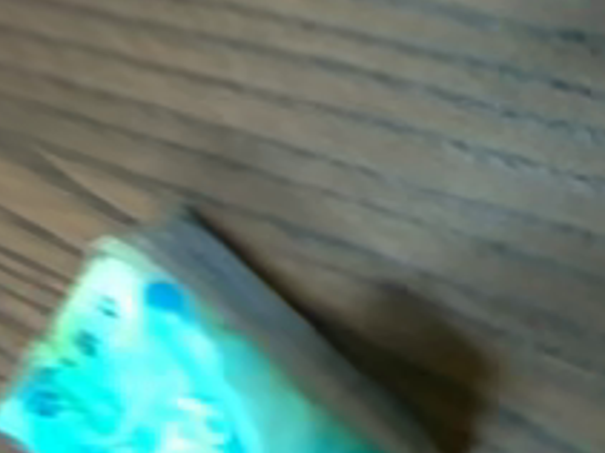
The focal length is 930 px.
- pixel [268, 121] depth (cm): 17
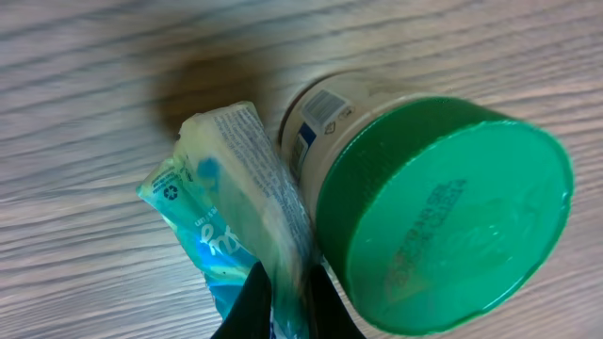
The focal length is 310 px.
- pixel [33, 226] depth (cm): 13
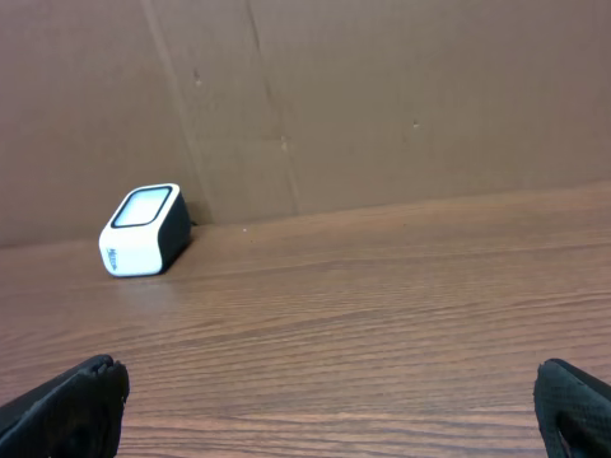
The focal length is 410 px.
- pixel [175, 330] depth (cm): 45
